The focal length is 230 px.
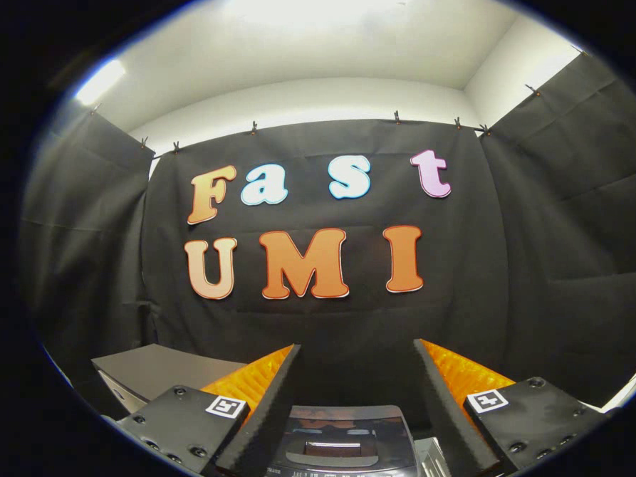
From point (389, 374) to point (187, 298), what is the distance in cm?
108.0

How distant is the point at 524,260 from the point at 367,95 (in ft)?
5.415

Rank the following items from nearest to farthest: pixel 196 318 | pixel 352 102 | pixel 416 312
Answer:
pixel 416 312, pixel 196 318, pixel 352 102

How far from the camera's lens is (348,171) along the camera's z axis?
1043mm

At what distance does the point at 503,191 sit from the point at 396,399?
1.336 meters

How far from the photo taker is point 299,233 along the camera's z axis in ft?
3.287

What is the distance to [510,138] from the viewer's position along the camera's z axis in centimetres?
78.6

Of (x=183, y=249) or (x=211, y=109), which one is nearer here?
(x=183, y=249)

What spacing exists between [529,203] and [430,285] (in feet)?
2.201

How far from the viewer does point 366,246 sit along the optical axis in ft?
3.114

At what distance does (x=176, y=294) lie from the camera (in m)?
1.041

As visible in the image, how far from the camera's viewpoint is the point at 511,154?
0.803 metres

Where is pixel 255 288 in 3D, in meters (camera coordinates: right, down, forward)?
(-0.286, 0.251, 0.979)

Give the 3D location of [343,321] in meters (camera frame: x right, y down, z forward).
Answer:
(0.098, 0.397, 0.899)

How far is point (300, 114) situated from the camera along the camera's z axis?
54.02 inches

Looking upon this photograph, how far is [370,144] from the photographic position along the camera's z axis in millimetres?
1071

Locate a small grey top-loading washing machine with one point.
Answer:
(342, 443)

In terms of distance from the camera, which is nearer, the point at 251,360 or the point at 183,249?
the point at 251,360
